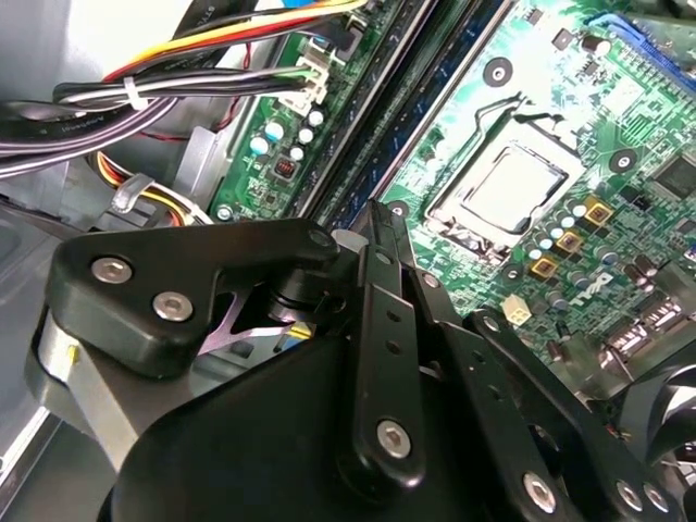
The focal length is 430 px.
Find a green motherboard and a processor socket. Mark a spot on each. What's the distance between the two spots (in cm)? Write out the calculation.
Green motherboard: at (545, 189), depth ≈ 20.0 cm
Processor socket: at (523, 168), depth ≈ 19.4 cm
Difference in the image plane ≈ 1.5 cm
Depth difference = 20.0 - 19.4 = 0.6 cm
Straight-line distance = √(difference in the image plane² + depth difference²) = √(1.5² + 0.6²) = 1.6 cm
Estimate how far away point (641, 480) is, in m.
0.083
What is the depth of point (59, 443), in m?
0.201
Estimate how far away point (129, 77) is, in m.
0.127
